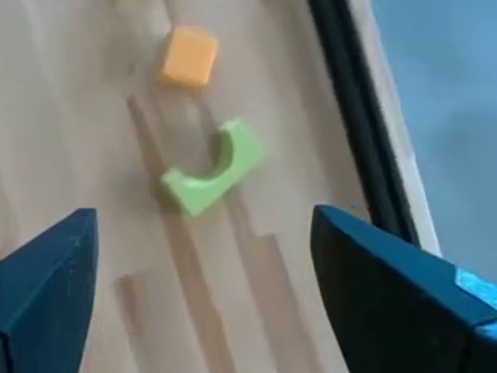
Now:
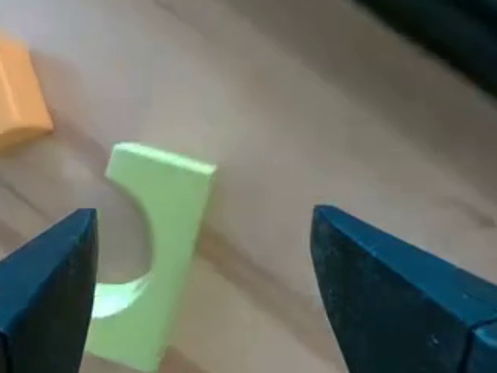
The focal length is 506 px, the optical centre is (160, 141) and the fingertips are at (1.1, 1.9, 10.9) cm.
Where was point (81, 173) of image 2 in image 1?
[194, 117]
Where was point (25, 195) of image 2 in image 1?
[161, 111]
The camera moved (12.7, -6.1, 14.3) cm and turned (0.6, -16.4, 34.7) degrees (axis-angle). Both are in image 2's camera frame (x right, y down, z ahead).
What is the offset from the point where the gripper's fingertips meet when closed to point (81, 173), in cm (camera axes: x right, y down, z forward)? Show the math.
Match in image 1: (194, 117)
Lens distortion: small
Corrected for the turn = (194, 117) rotated by (-0.6, 16.4, -34.7) degrees = (317, 61)
Shift in x = 317 - 81 = 236 px
Pixels from centre = 317 - 160 = 157 px
Depth = (focal length * move right - pixels from centre * move ahead) / shift = (506 * 12.7 - 157 * 14.3) / 236 = (6426.2 - 2245.1) / 236 = 4181.1 / 236 = 17.7 cm
Right of the camera = (x - centre x) * depth / focal length = (81 - 160) * 17.7 / 506 = -2.8 cm
Down from the camera = (y - centre y) * depth / focal length = (173 - 141) * 17.7 / 506 = 1.1 cm
From the fingertips = (right, down, depth) - fingertips = (-2.8, 1.1, 17.7) - (1.1, 1.9, 10.9) = (-3.9, -0.8, 6.8) cm
Between the fingers? no
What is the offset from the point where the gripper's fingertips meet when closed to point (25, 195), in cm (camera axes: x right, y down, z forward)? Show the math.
Match in image 1: (161, 111)
Lens distortion: small
Corrected for the turn = (161, 111) rotated by (-0.6, 16.4, -34.7) degrees = (284, 76)
Shift in x = 284 - 25 = 259 px
Pixels from centre = 284 - 160 = 124 px
Depth = (focal length * move right - pixels from centre * move ahead) / shift = (506 * 12.7 - 124 * 14.3) / 259 = (6426.2 - 1773.2) / 259 = 4653 / 259 = 18.0 cm
Right of the camera = (x - centre x) * depth / focal length = (25 - 160) * 18.0 / 506 = -4.8 cm
Down from the camera = (y - centre y) * depth / focal length = (195 - 141) * 18.0 / 506 = 1.9 cm
From the fingertips = (right, down, depth) - fingertips = (-4.8, 1.9, 18.0) - (1.1, 1.9, 10.9) = (-5.9, 0.0, 7.1) cm
Between the fingers? no
